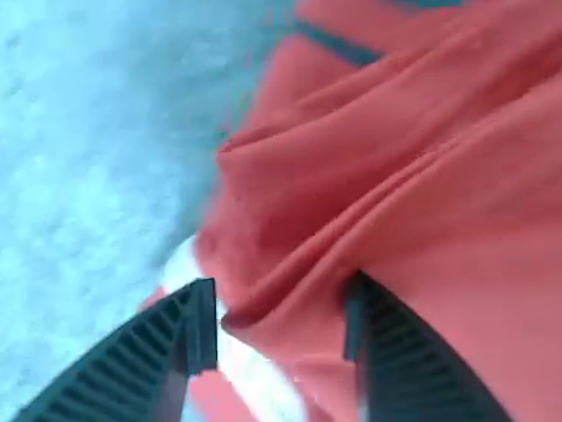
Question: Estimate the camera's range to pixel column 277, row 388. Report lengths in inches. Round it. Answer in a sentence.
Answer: The camera depth at pixel column 277, row 388 is 6 inches.

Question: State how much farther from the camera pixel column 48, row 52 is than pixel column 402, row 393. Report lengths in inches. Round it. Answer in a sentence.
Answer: From the camera, pixel column 48, row 52 is more distant than pixel column 402, row 393 by 3 inches.

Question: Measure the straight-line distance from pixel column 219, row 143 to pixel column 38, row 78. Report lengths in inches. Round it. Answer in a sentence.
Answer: The estimated distance from pixel column 38, row 78 to pixel column 219, row 143 is 2 inches.

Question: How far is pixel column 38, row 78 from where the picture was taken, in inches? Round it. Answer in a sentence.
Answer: Pixel column 38, row 78 has a depth from the camera of 7 inches.

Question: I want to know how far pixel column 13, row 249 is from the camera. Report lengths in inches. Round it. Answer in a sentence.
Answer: Pixel column 13, row 249 lies at roughly 7 inches from the camera.

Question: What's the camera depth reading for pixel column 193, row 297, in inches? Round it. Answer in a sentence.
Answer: Pixel column 193, row 297 lies at roughly 5 inches from the camera.

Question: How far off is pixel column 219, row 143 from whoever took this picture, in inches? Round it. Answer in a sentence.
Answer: The distance from the camera to pixel column 219, row 143 is 6 inches.

